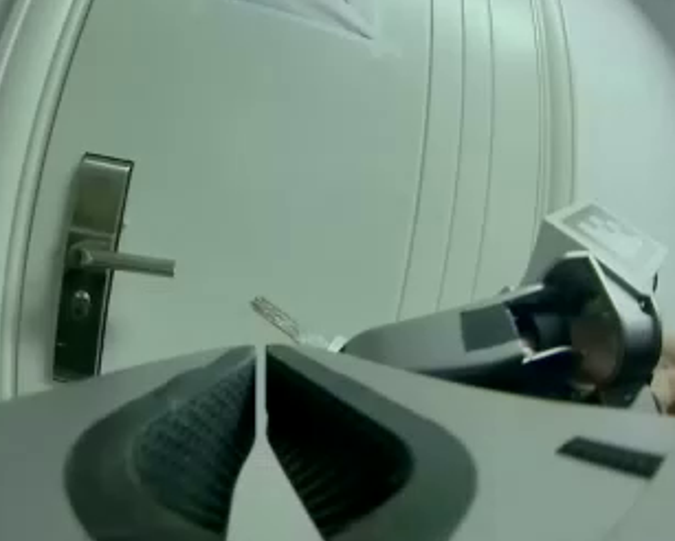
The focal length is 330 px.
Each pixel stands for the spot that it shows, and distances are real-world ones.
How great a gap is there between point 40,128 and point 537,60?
974mm

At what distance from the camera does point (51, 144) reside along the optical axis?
1.012 feet

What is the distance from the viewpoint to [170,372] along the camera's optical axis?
0.086m

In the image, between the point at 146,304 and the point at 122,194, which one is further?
the point at 146,304

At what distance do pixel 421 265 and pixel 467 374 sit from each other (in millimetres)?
442

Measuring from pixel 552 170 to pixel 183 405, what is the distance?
32.51 inches

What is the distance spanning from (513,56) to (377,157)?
1.419ft

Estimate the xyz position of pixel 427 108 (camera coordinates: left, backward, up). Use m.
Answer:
(-0.165, -0.529, 0.267)

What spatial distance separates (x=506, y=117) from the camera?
60.8 centimetres

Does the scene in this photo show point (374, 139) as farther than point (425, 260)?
No

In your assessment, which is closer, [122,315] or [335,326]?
[122,315]

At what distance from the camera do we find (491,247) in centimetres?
63.2

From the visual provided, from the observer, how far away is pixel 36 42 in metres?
0.255

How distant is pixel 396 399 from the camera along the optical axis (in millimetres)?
84

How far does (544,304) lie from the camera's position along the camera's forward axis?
158 millimetres

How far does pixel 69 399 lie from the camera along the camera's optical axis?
6.4 centimetres

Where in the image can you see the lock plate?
(89, 267)

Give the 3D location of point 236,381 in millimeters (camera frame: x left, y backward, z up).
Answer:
(29, -98, -34)
